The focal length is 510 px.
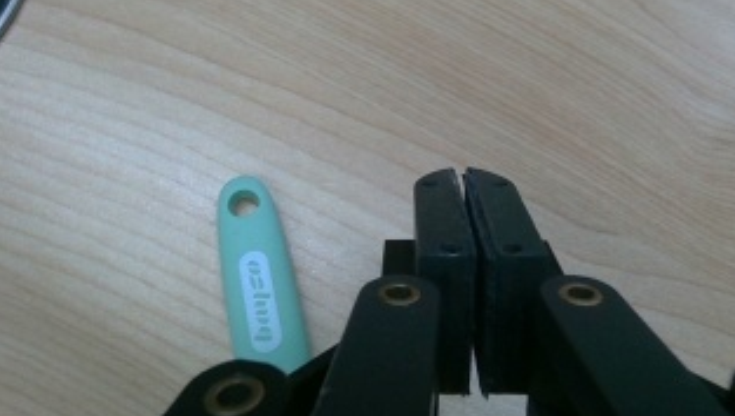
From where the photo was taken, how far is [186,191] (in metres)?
0.143

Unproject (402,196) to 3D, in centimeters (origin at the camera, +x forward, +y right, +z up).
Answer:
(14.5, 1.0, 0.3)

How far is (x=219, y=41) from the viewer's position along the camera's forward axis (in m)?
0.160

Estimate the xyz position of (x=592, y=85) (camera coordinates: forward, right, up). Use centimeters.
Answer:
(16.1, 7.5, 4.1)

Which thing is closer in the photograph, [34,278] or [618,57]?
[34,278]

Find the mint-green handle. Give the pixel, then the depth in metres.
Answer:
(261, 285), 0.129 metres

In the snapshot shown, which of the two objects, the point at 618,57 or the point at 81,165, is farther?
the point at 618,57

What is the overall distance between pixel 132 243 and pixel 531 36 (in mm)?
137

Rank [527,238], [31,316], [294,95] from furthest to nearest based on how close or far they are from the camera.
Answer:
[294,95]
[31,316]
[527,238]

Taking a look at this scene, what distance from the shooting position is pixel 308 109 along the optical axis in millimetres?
153

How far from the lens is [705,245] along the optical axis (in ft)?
0.472

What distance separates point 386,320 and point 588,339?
0.083 ft

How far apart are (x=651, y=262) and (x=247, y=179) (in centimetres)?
11.7

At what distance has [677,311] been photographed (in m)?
0.137

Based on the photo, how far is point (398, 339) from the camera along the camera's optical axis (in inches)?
2.49

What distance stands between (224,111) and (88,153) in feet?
0.123

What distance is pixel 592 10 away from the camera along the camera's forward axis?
17.2cm

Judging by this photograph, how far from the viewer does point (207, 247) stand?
0.454 feet
